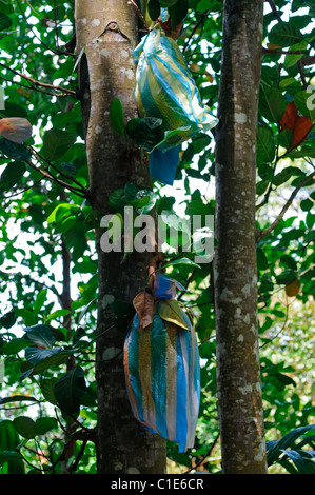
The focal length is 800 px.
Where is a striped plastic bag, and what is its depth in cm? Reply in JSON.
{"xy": [162, 365], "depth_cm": 214.1}
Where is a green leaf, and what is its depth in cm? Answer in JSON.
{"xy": [71, 390], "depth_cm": 228.5}
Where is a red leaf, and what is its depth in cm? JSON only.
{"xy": [143, 309], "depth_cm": 217.6}
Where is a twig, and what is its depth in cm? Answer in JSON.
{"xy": [56, 180], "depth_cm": 239.1}
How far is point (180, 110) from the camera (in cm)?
237.1
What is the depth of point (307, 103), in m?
2.65
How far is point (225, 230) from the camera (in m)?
2.51
